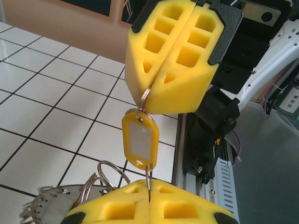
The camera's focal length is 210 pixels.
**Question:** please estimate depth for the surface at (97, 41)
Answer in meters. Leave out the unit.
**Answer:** 0.735

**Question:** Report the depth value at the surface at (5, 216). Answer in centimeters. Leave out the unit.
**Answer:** 29.1

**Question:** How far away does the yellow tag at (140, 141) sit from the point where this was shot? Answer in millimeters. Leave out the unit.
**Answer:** 115

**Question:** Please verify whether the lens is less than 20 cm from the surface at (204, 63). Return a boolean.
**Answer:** True

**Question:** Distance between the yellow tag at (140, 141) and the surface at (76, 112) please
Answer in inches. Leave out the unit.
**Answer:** 15.8

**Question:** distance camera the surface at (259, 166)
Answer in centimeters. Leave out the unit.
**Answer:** 51.2

